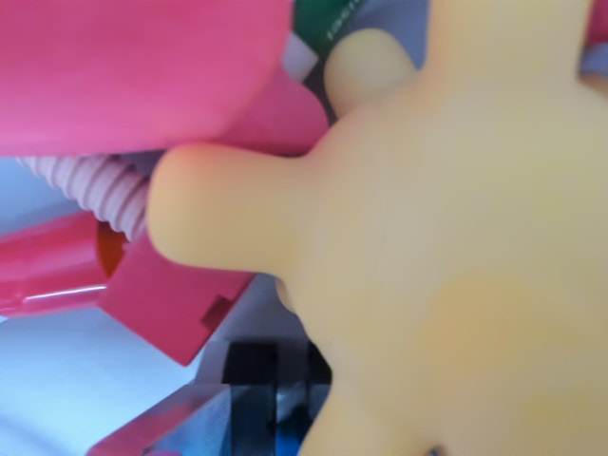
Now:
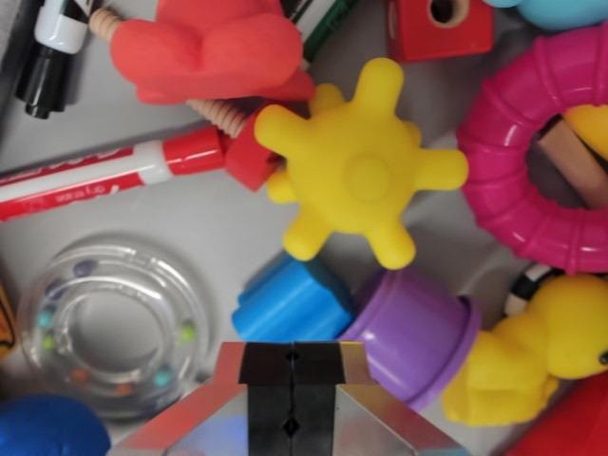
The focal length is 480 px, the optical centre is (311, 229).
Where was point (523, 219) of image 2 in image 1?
out of view
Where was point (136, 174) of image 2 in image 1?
out of view
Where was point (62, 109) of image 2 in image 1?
out of view
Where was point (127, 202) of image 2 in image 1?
out of view
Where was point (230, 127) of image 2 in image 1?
[122, 219]
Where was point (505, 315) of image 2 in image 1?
out of view
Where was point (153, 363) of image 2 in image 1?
out of view
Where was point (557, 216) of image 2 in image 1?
out of view
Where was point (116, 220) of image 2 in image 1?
out of view
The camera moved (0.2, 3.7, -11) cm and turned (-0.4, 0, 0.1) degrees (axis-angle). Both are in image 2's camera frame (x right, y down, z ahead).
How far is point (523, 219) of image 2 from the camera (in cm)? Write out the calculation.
Match in image 1: out of view, so can't triangulate
Estimated depth ~ 19.1 cm
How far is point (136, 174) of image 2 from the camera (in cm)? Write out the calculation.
Match in image 1: out of view, so can't triangulate
Estimated depth ~ 19.2 cm
